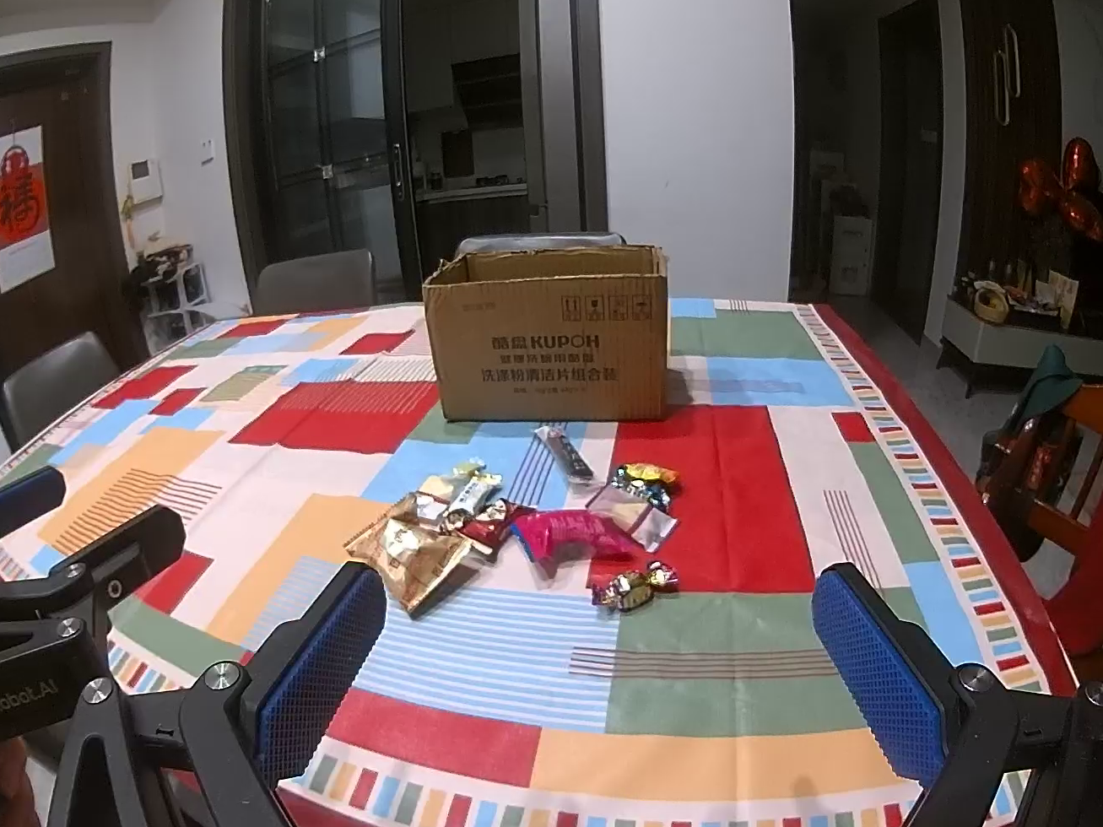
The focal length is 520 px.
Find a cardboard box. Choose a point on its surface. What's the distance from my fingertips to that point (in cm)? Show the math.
Where the fingertips would meet: at (603, 553), depth ≈ 12.9 cm
Cardboard box: at (560, 333), depth ≈ 48.4 cm
Forward = object depth − fingertip depth = 48.4 − 12.9 = 35.5 cm
Right of the fingertips ≈ -3.7 cm
Down from the fingertips ≈ -10.8 cm
Distance = √(forward² + right² + down²) = √(35.5² + (-3.7)² + (-10.8)²) = 37.3 cm
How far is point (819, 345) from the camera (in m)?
0.704
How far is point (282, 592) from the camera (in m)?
0.321
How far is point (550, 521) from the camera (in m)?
0.351
